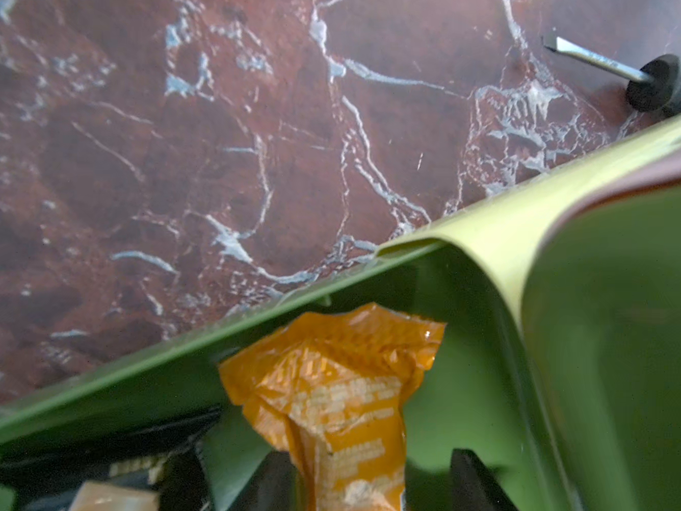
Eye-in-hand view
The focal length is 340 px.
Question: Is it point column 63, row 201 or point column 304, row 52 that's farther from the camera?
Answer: point column 304, row 52

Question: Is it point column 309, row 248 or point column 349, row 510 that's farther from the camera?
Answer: point column 309, row 248

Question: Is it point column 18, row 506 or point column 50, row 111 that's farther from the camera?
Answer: point column 50, row 111

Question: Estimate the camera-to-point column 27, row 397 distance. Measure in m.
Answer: 0.103

